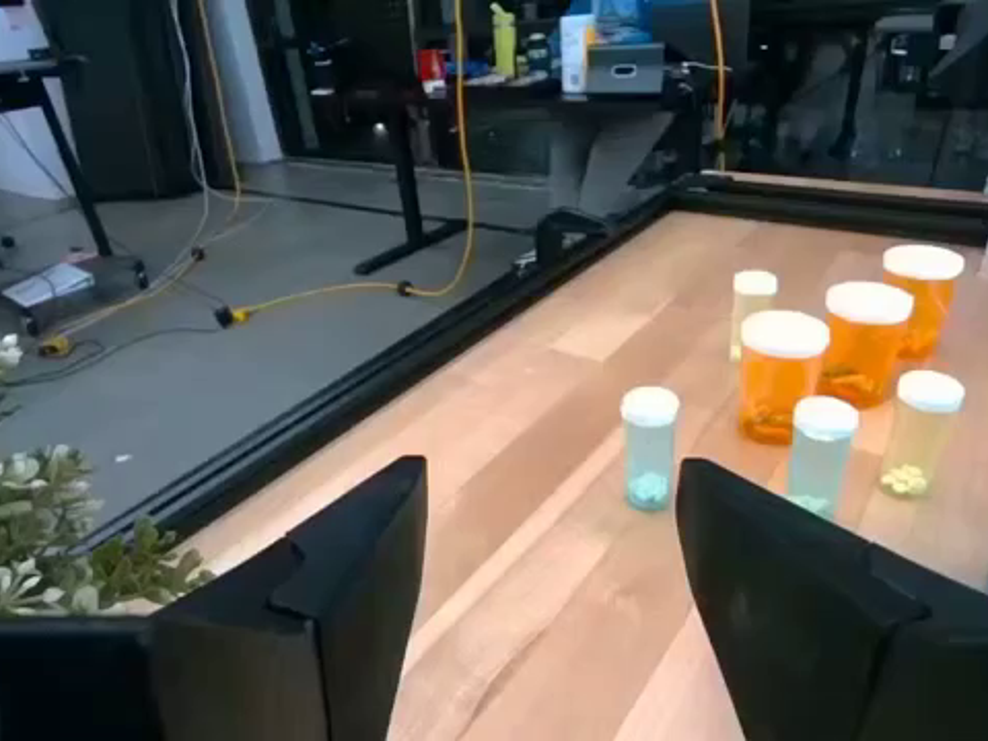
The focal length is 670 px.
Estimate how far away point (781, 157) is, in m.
3.50
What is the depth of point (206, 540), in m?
0.34
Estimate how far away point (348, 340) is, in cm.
250.5
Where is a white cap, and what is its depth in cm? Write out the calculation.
Pixel: (787, 336)
Edges: (742, 335), (828, 335)
Size in the image = 828 - 742 = 86 px
True size ~ 4.3 cm
Depth = focal length * true size / size in the image = 670 * 4.3 / 86 = 33.5 cm
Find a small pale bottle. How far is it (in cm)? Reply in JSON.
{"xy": [929, 392], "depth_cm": 30.2}
